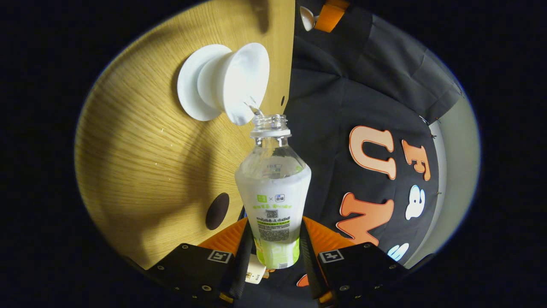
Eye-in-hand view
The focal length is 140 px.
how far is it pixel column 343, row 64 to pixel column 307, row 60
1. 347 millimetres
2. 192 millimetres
2
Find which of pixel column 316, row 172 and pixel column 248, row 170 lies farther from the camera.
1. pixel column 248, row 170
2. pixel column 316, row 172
2
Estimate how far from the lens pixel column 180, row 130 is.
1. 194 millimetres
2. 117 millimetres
2
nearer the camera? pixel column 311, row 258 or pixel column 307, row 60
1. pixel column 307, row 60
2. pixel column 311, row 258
2
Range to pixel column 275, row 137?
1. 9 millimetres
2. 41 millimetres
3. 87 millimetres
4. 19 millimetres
3
